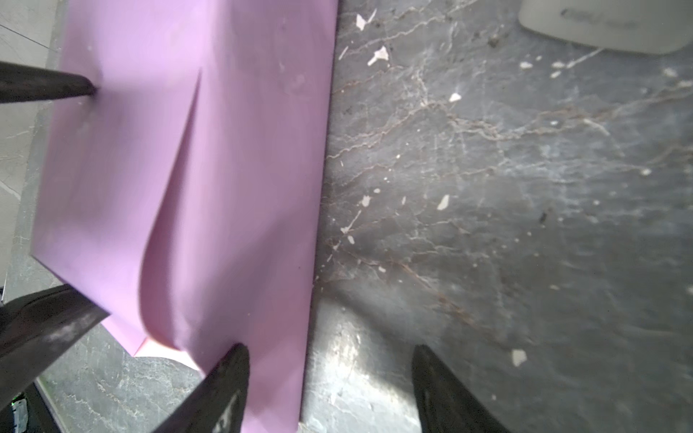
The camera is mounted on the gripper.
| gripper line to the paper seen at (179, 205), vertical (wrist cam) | 59 mm up |
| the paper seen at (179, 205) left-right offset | 43 mm to the left |
